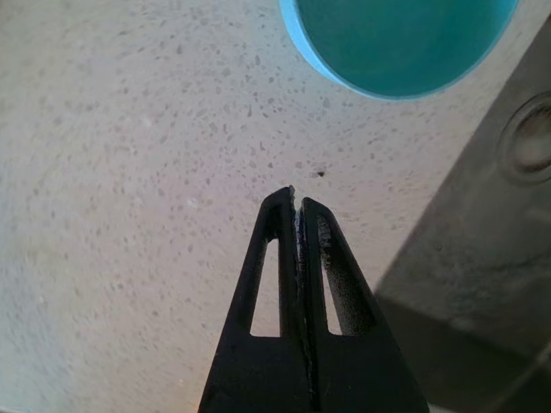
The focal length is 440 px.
Input: Along the viewing direction, how far away is point (176, 258), in millimeters? Roughly is fine.
Output: around 283 mm
Input: Which would the camera see as farther away: point (50, 23) or point (11, 341)?
Output: point (11, 341)
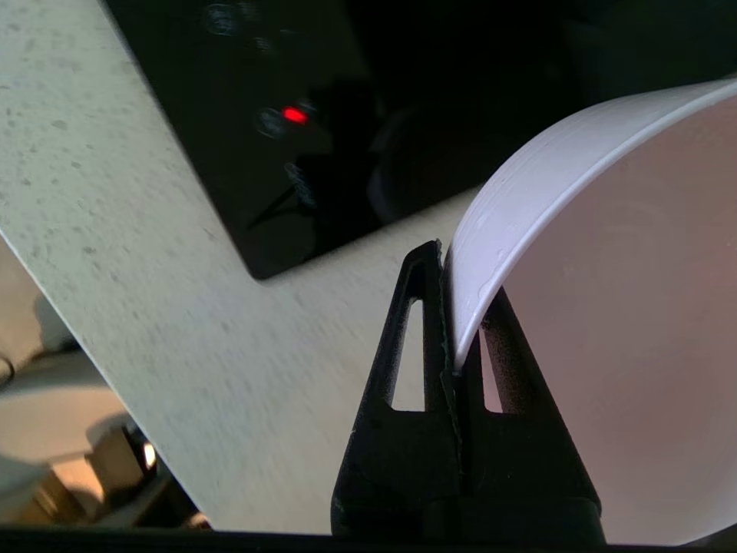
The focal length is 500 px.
Input: Along the viewing direction, how far away is point (89, 198), in millimeters? Roughly is fine.
Output: around 254 mm
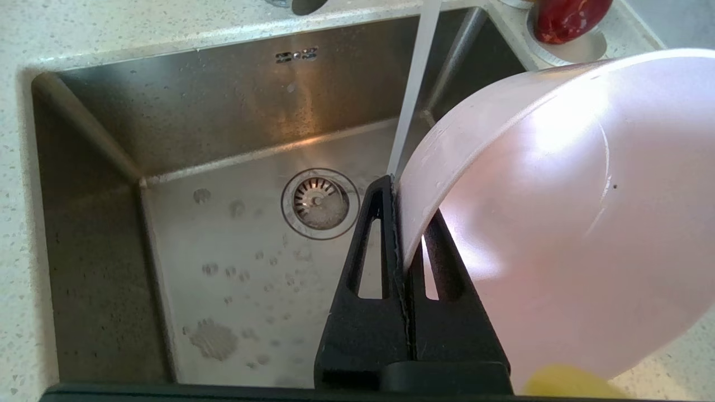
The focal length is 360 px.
Input: Along the viewing direction, how far away is the sink at (100, 185), in millimeters? Roughly is fine.
Output: around 390 mm
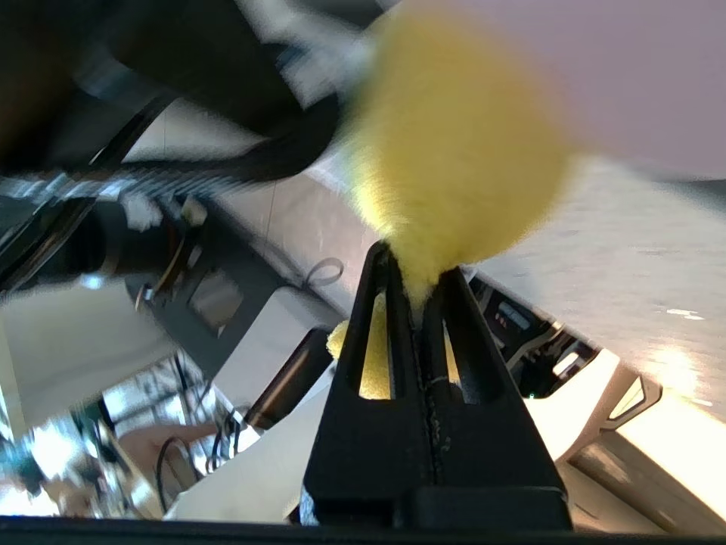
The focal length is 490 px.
Input: Along the viewing direction, how far away is point (555, 344), in millimeters? Roughly is fine.
Output: around 1100 mm
